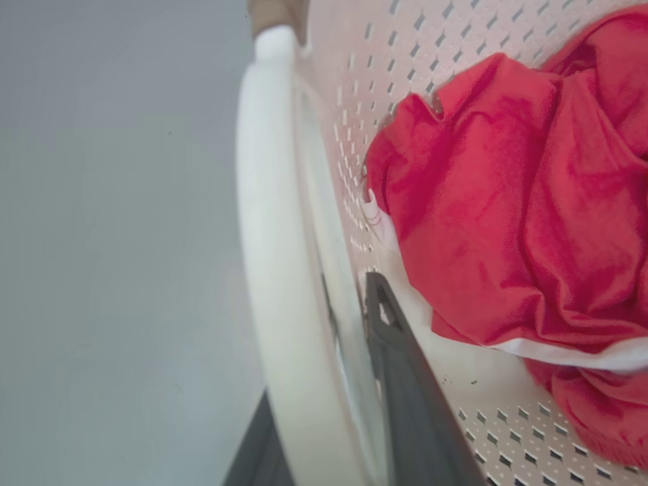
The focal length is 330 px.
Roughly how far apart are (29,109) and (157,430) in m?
0.44

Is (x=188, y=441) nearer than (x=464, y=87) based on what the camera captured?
No

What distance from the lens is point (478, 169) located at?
0.552 feet

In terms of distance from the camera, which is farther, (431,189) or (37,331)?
(37,331)

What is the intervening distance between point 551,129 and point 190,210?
387 mm

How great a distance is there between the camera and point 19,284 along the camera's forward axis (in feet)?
1.41

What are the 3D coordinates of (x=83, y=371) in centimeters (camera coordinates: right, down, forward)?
(-28.8, 15.4, 41.6)

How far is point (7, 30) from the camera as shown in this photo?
441 mm

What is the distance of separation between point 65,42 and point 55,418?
0.48 metres

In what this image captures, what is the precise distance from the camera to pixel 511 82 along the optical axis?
16.3 cm

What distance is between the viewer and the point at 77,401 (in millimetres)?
414

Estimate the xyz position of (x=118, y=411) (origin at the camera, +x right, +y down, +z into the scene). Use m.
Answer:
(-0.243, 0.199, 0.409)

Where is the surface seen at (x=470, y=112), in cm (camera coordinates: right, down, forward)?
(7.9, -7.1, 16.7)

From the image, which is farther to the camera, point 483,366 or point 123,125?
point 123,125

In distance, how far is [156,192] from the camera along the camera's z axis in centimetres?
42.3

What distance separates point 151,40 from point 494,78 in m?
0.45

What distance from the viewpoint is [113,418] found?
16.07 inches

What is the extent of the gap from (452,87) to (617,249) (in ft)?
0.39

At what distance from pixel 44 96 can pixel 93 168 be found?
0.12 m

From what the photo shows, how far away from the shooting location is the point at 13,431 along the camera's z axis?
1.372ft

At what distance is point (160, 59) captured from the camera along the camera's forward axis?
427mm
